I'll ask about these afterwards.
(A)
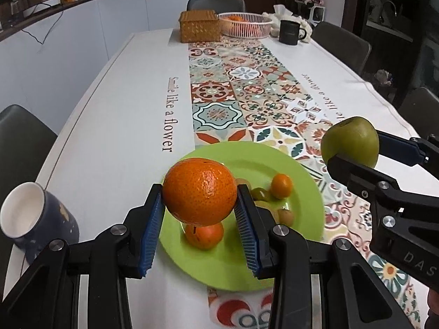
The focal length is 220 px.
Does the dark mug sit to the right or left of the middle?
right
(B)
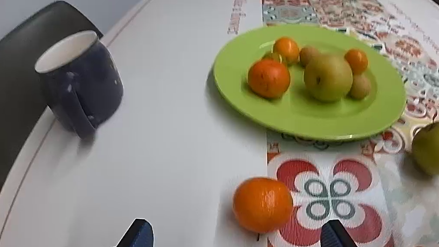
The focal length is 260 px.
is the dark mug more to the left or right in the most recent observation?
left
